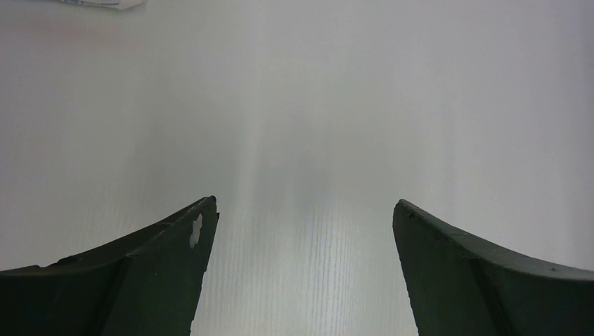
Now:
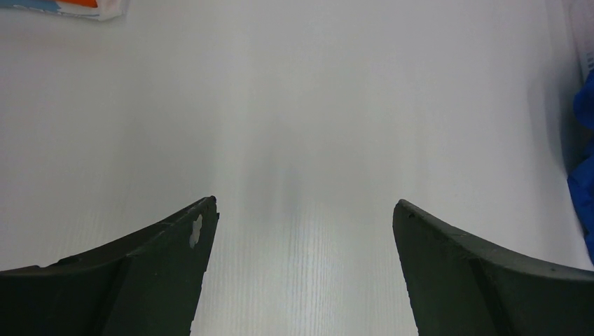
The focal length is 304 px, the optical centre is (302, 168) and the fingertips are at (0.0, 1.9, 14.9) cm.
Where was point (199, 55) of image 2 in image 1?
[220, 47]
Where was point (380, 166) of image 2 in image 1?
[403, 163]
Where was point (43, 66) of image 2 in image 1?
[64, 57]
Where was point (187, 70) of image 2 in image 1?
[207, 62]
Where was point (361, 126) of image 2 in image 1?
[384, 121]
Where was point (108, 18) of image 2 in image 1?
[128, 7]
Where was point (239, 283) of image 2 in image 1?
[258, 284]
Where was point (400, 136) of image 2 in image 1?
[426, 131]
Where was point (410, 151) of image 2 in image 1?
[437, 147]
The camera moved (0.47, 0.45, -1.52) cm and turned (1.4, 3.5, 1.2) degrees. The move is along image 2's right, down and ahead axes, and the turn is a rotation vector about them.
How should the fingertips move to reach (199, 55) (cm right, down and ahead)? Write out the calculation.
Match in image 1: (220, 47)
Lens distortion: small
With the camera's turn undone = (220, 47) rotated by (-1.4, -3.5, -1.2) degrees = (198, 55)
Shift in x = 198 − 199 = -1 px, too small to triangulate
Estimated depth ≈ 29.7 cm
Right of the camera = (x − centre x) × depth / focal length = (199 − 302) × 29.7 / 304 = -10.1 cm
Down from the camera = (y − centre y) × depth / focal length = (55 − 168) × 29.7 / 304 = -11.0 cm
From the fingertips = (right, down, depth) − fingertips = (-10.1, -11.0, 29.7) − (0.0, 1.9, 14.9) = (-10.1, -12.9, 14.8) cm
Would the fingertips close on that exact spot? no
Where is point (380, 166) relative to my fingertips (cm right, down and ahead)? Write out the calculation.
Match in image 1: (403, 163)
Lens distortion: small
With the camera's turn undone = (403, 163) rotated by (-1.4, -3.5, -1.2) degrees = (383, 169)
Shift in x = 383 − 380 = 3 px, too small to triangulate
Estimated depth ≈ 34.8 cm
Right of the camera = (x − centre x) × depth / focal length = (380 − 302) × 34.8 / 304 = 8.9 cm
Down from the camera = (y − centre y) × depth / focal length = (166 − 168) × 34.8 / 304 = -0.2 cm
From the fingertips = (right, down, depth) − fingertips = (8.9, -0.2, 34.8) − (0.0, 1.9, 14.9) = (8.9, -2.1, 19.9) cm
Would the fingertips close on that exact spot? no
